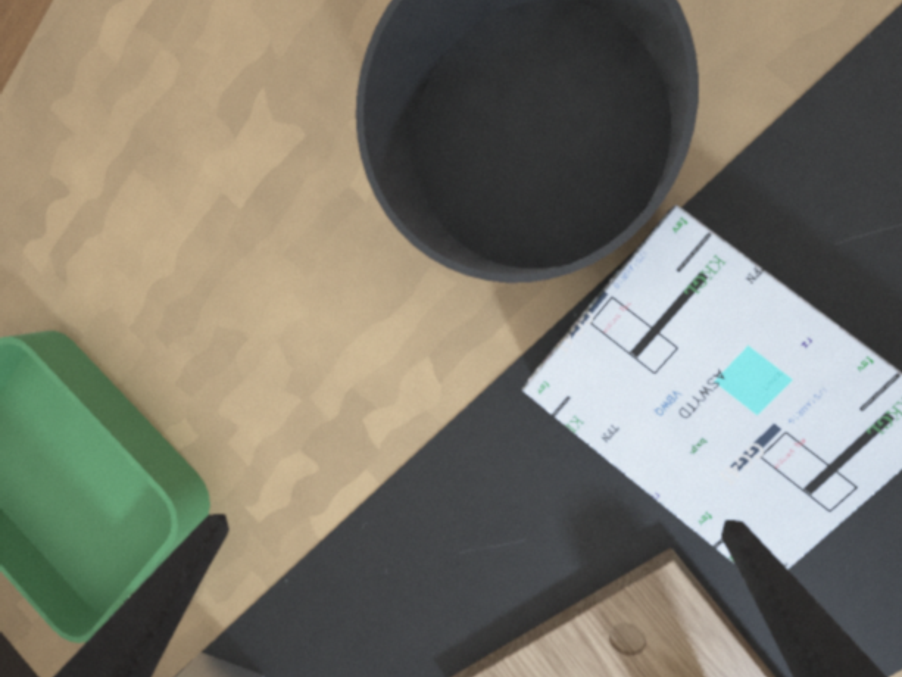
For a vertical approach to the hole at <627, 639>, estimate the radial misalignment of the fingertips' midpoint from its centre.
0.137m
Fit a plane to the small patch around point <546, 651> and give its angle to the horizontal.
0 deg
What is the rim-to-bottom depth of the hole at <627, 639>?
0.003m
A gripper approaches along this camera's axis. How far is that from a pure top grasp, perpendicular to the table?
19 deg
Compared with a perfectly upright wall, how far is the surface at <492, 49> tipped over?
90 deg
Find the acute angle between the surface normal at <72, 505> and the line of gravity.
0 deg
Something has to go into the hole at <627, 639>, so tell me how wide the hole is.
0.017m
